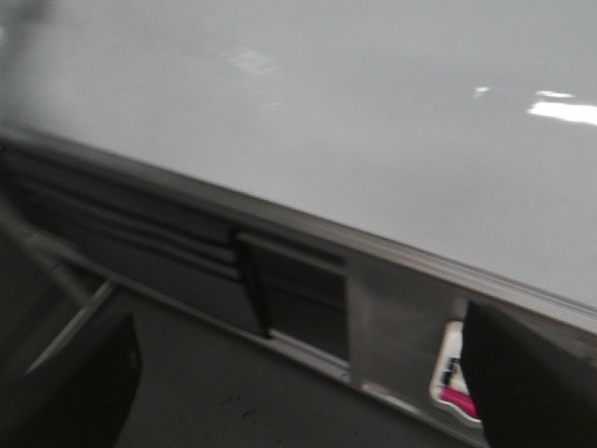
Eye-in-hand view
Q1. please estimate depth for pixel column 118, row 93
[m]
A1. 0.443 m

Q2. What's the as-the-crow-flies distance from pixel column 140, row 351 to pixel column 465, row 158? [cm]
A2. 28.2 cm

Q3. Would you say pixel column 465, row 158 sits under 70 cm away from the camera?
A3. yep

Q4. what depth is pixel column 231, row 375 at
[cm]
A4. 117.0 cm

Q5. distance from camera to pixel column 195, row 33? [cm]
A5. 39.3 cm

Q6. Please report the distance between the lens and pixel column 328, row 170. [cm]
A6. 37.2 cm

